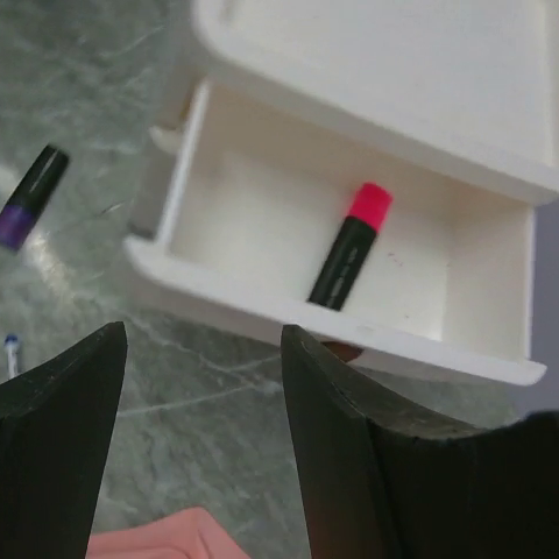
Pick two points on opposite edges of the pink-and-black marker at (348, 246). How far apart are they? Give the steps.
Physical span ≈ 2.4 cm
Opposite edges: (335, 240), (367, 255)
Apparent span = √((367 − 335)² + (255 − 240)²) = 35 px
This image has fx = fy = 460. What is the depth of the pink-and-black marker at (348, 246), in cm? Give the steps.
Depth = focal length × physical span ÷ apparent span = 460 × 2.4 ÷ 35 = 31.5 cm
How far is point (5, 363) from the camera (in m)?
0.39
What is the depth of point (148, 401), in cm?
41.8
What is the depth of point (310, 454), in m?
0.10
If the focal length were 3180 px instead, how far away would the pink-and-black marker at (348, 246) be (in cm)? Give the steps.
Depth = focal length × physical span ÷ apparent span = 3180 × 2.4 ÷ 35 = 218.1 cm
